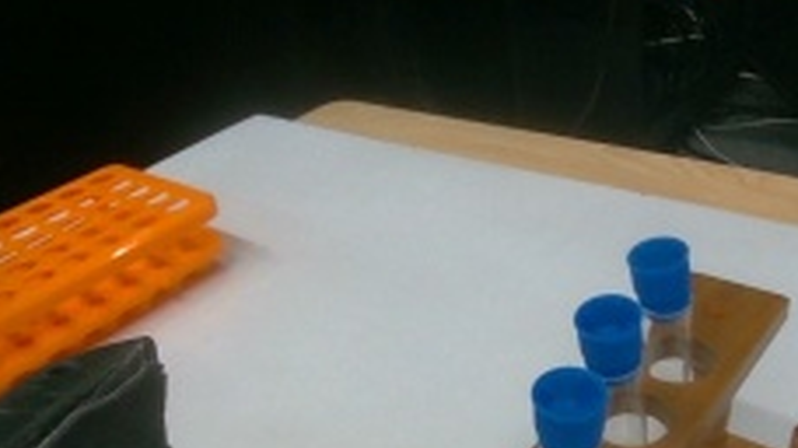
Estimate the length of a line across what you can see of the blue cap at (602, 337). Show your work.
True span ≈ 1.5 cm
Edge pixels: (579, 337), (642, 337)
Span in pixels = 642 − 579 = 63 px
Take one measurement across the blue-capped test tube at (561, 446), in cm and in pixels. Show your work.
True span ≈ 1.3 cm
Edge pixels: (540, 446), (600, 446)
Span in pixels = 600 − 540 = 60 px
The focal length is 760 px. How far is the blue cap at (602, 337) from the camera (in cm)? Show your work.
Depth = focal length × true span / span in pixels = 760 × 1.5 / 63 = 18.1 cm
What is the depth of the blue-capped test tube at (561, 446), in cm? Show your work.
Depth = focal length × true span / span in pixels = 760 × 1.3 / 60 = 16.5 cm
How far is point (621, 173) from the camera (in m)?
0.557
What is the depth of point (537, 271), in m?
0.432
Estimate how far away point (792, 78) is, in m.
1.768
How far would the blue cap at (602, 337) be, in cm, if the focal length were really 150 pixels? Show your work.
Depth = focal length × true span / span in pixels = 150 × 1.5 / 63 = 3.6 cm
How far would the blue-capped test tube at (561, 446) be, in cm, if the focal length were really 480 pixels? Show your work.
Depth = focal length × true span / span in pixels = 480 × 1.3 / 60 = 10.4 cm
